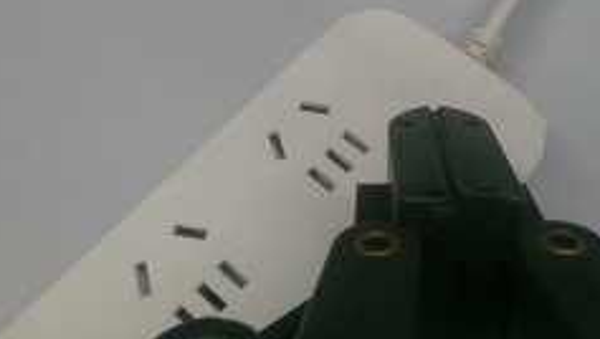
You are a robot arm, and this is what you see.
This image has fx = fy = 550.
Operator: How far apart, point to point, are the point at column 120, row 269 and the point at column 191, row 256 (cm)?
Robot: Approximately 1.6 cm.
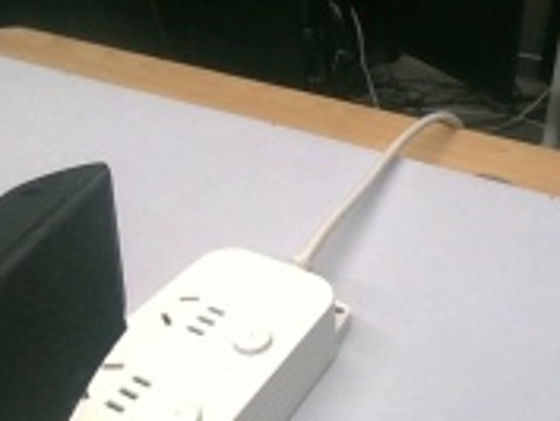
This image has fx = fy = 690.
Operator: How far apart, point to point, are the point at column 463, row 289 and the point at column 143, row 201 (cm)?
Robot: Approximately 19.0 cm.
